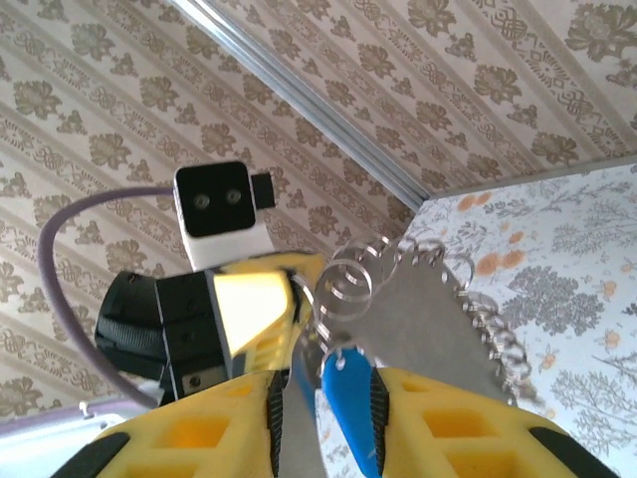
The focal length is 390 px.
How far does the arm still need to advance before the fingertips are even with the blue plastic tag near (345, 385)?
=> The forward offset of the blue plastic tag near (345, 385) from the gripper's fingertips along the gripper's axis is 3.4 cm.
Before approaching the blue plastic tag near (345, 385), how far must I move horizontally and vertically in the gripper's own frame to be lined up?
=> To center the blue plastic tag near (345, 385) on the tool axis, the gripper moves 0.8 cm right and 3.5 cm down.
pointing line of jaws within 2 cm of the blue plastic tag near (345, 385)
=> No.
